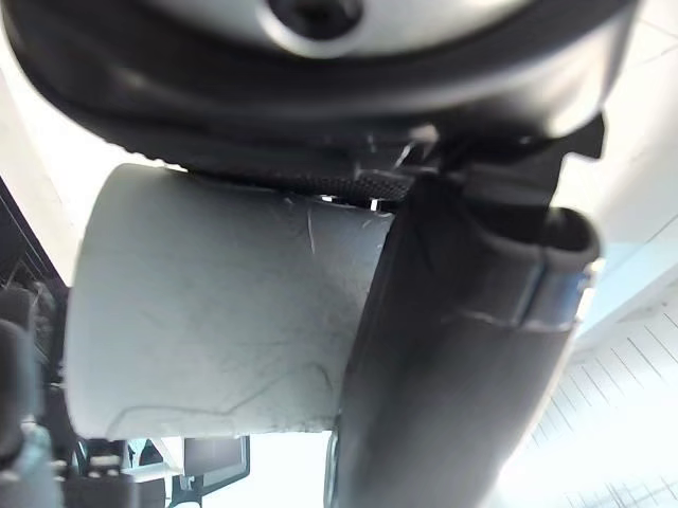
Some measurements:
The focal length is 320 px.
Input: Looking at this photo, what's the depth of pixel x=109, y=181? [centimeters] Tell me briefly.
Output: The distance between the lens and pixel x=109, y=181 is 7.7 cm.
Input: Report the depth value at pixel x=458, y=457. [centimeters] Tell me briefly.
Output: Measured from the camera, pixel x=458, y=457 is 6.3 cm away.
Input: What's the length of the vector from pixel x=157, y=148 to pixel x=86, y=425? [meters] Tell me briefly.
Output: The straight-line distance between pixel x=157, y=148 and pixel x=86, y=425 is 0.067 m.
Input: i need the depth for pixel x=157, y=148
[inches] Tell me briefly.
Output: From the viewpoint of this photo, pixel x=157, y=148 is 2.4 in away.
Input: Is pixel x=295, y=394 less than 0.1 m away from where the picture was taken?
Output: yep
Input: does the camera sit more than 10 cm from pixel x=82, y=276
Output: nope
